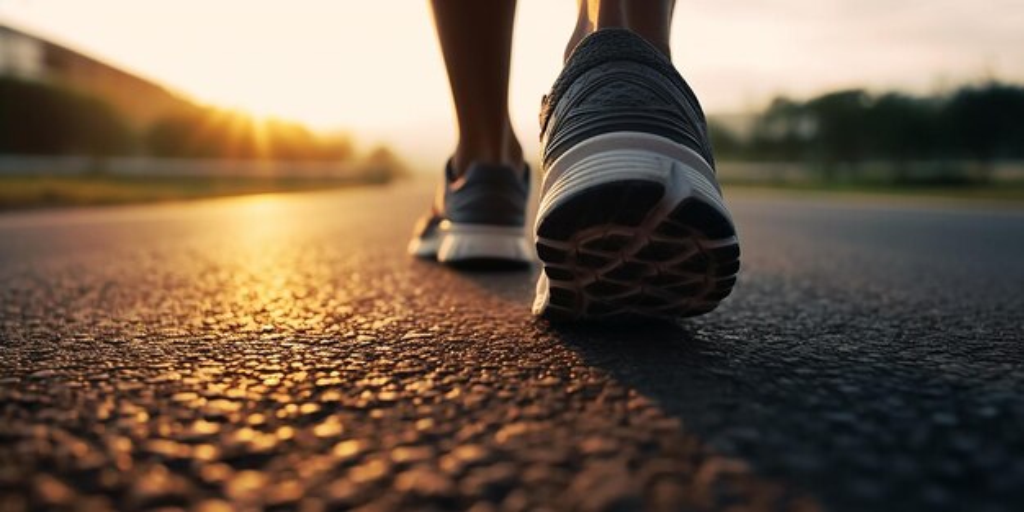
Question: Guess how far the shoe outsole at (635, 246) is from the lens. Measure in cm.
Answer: 53.8 cm from the camera.

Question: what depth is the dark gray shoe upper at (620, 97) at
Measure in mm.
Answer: It's 587 mm away.

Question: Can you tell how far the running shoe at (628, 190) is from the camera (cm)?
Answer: Its depth is about 52.9 cm.

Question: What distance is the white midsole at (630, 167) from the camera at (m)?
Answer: 0.537 m from the camera.

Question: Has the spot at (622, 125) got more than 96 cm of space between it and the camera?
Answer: No

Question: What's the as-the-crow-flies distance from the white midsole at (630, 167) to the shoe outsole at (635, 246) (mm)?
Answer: Just about 39 mm.

